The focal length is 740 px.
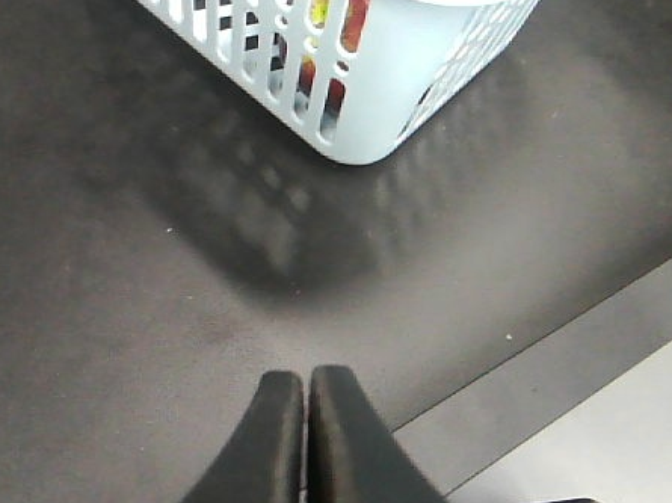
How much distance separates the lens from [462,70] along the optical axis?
1.140ft

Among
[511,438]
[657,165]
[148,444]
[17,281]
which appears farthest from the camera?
[657,165]

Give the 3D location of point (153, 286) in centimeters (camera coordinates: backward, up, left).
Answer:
(-31.6, -1.5, 7.8)

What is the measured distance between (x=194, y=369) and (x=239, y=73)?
13.9cm

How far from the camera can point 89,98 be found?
0.356 m

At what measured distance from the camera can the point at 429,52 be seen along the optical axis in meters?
0.277

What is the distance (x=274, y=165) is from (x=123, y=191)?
7.2cm

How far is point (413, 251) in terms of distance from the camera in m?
0.346

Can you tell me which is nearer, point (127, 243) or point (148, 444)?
point (148, 444)

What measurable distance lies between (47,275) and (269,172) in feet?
0.364

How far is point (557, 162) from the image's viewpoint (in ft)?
1.268

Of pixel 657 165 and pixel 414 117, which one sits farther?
pixel 657 165

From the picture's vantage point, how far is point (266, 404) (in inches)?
3.96

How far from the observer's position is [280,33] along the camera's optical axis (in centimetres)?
30.3

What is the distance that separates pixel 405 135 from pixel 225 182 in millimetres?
89

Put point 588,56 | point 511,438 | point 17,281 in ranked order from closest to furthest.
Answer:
point 511,438 < point 17,281 < point 588,56

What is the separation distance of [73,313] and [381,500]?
0.253 metres

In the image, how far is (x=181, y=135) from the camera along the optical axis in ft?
1.165

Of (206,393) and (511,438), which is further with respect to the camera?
(206,393)

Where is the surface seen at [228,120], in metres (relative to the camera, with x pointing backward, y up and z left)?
(-0.364, 0.065, 0.053)

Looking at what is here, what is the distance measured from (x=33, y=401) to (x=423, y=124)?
226mm

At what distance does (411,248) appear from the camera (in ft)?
1.137

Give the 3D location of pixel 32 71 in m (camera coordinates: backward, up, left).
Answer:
(-0.358, 0.088, 0.149)
